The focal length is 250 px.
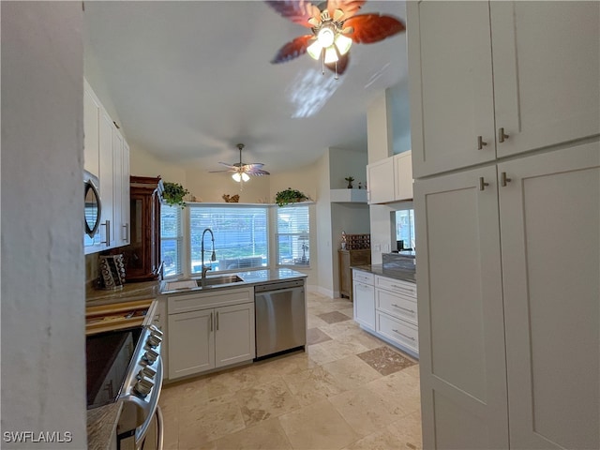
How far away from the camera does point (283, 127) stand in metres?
4.16

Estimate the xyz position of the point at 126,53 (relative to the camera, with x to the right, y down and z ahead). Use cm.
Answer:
(-164, -161, 235)

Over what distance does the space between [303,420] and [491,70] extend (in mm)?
2368

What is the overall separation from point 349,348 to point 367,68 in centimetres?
340

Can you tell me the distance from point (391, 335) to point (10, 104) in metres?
3.38

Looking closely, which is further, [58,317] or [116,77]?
[116,77]

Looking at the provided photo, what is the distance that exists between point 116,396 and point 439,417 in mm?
1246

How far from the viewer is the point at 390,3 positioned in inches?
86.4

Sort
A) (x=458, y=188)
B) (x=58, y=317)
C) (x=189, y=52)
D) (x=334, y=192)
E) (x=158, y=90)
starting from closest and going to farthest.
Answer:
(x=58, y=317) → (x=458, y=188) → (x=189, y=52) → (x=158, y=90) → (x=334, y=192)

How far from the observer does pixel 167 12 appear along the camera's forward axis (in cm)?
203

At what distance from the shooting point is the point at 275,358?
9.14 feet

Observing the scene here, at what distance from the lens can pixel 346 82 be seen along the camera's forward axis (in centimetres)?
323

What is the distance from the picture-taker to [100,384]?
0.88 meters

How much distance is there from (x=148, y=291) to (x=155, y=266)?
25.9 inches

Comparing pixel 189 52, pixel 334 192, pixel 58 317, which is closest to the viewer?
pixel 58 317

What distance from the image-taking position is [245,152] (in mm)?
4863

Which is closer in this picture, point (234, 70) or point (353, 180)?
point (234, 70)

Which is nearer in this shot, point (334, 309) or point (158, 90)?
point (158, 90)

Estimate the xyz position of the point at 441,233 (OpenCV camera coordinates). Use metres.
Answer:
(0.59, 0.04, 1.05)

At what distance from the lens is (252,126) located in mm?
3908

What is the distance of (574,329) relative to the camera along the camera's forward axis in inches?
28.0

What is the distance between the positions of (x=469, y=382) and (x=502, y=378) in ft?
0.43

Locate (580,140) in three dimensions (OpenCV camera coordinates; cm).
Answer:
(79, -24, 70)
